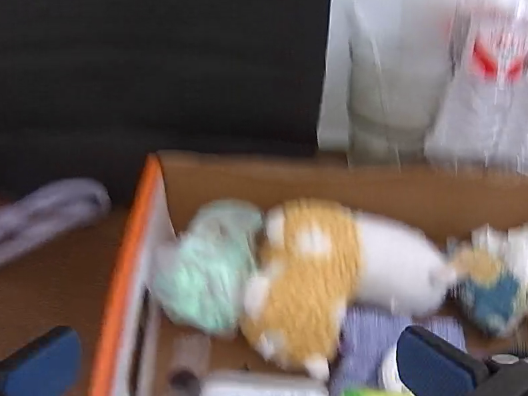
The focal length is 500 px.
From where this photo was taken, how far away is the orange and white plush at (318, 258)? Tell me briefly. The depth is 270 mm.
